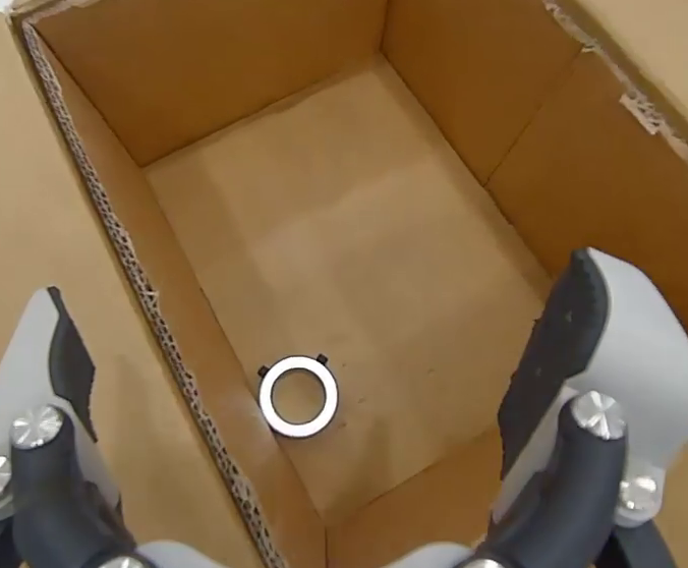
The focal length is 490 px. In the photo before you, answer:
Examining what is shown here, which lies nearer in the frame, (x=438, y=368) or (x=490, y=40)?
(x=490, y=40)

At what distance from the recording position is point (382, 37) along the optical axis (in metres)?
0.38

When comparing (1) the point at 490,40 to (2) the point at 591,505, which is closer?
(2) the point at 591,505

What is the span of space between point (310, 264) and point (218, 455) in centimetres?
18.8

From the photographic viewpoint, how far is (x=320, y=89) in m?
0.38

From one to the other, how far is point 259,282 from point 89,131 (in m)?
0.15

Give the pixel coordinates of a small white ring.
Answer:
(299, 398)

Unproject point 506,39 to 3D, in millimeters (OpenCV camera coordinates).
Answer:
(87, -134, 261)

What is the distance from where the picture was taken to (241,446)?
195 millimetres

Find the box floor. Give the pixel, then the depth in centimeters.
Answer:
(353, 232), 35.0 centimeters

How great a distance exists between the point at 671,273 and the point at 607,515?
223 millimetres

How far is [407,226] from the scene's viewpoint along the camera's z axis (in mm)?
353

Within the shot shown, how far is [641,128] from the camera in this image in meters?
0.22

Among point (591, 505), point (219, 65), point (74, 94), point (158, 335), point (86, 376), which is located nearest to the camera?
point (591, 505)

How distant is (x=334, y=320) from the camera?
1.096 ft

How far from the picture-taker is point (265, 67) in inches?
13.16

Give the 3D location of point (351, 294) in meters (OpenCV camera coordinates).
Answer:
(0.001, 0.008, 0.339)

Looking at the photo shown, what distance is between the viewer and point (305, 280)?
1.117 feet

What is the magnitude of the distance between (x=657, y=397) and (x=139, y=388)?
153 mm
